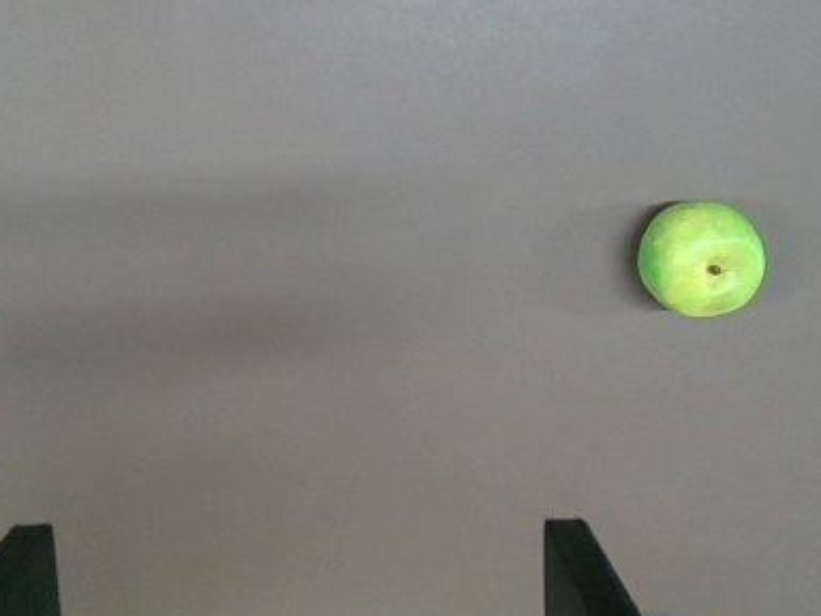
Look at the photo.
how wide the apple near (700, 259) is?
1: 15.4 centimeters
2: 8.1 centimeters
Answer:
2: 8.1 centimeters
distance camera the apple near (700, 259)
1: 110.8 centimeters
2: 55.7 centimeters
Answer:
2: 55.7 centimeters
